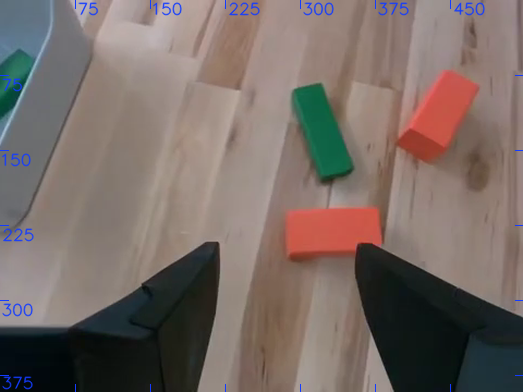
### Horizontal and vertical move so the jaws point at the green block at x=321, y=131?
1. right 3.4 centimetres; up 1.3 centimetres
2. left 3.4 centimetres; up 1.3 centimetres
1

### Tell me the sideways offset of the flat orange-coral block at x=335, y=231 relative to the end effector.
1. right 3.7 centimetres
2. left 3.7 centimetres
1

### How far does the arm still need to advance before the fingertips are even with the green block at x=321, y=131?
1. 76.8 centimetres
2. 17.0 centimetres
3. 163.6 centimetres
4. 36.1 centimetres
2

